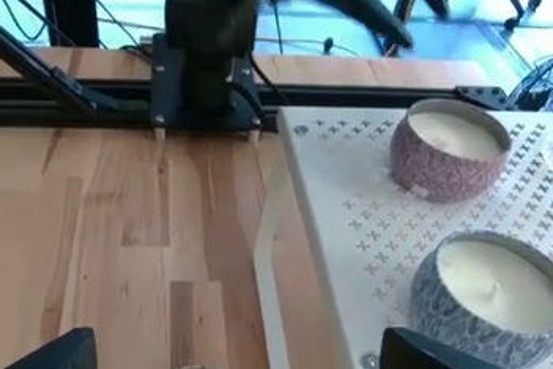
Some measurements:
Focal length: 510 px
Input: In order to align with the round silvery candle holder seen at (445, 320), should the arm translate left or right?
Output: right
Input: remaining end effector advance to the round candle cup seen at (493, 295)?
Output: 9.4cm
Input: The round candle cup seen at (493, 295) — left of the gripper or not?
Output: no
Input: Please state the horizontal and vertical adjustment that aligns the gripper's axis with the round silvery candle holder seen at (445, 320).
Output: right by 8.9cm, then down by 4.1cm
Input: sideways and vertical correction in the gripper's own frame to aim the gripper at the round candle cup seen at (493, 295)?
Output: right by 10.9cm, then down by 3.1cm
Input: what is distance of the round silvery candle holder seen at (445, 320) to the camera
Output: 20.8cm
